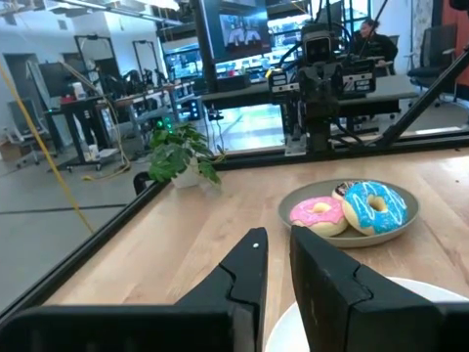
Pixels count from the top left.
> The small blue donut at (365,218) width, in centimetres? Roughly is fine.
Around 8 centimetres.
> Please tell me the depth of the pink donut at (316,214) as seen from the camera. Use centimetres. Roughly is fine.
Around 44 centimetres.
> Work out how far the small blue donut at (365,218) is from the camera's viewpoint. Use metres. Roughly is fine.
Around 0.39 metres.
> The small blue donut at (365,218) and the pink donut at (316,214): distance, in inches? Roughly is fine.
Around 3 inches.
